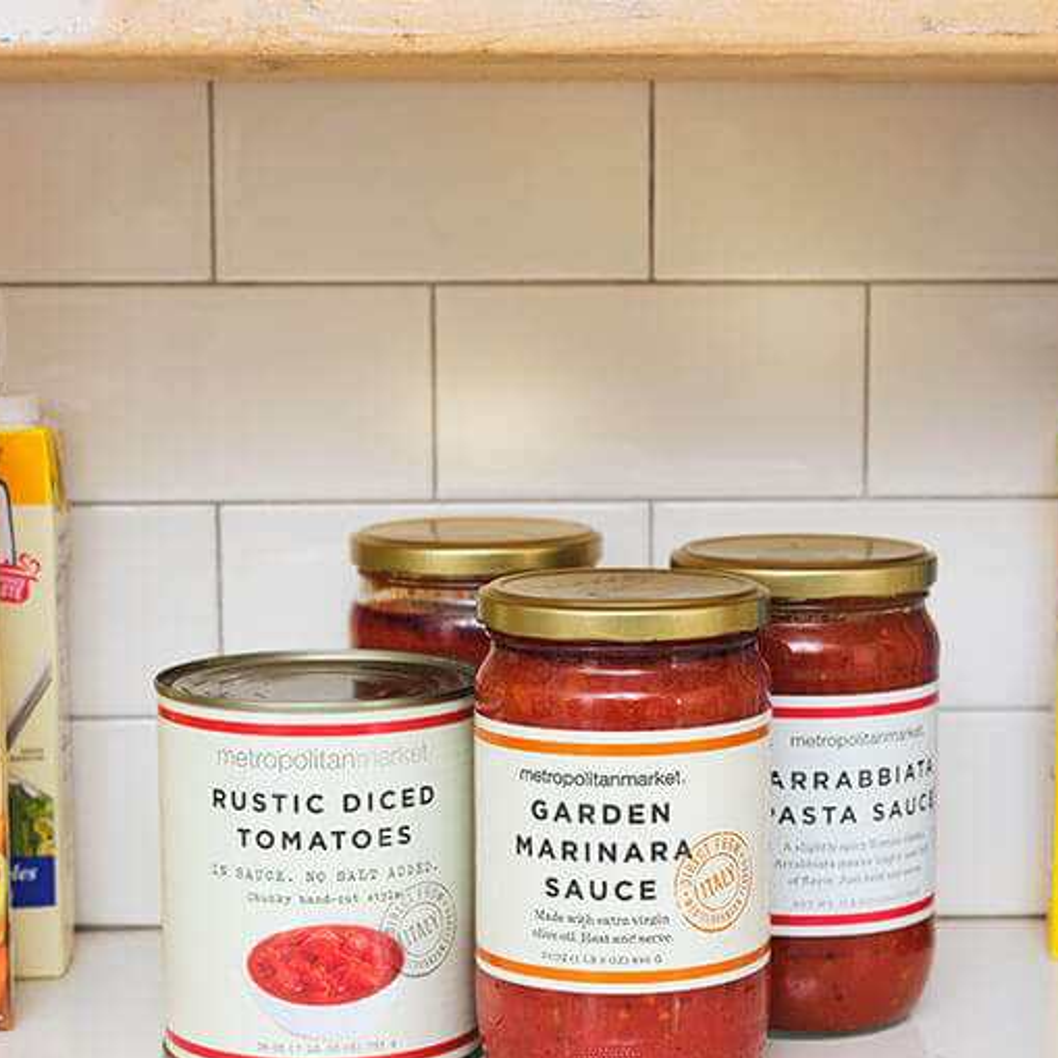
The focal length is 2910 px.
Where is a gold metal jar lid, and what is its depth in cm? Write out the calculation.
Location: (622, 605)
Endpoints: (481, 605), (765, 605)
Apparent size = 765 - 481 = 284 px
Actual size ~ 8.4 cm
Distance from the camera = focal length * actual size / apparent size = 2910 * 8.4 / 284 = 86.1 cm
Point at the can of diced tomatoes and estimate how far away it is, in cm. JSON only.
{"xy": [319, 867], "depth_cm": 89.2}
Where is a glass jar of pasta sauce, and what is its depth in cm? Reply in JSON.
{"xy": [622, 840], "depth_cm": 86.1}
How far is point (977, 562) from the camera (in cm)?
109.2
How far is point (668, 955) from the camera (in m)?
0.87
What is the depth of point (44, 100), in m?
1.05
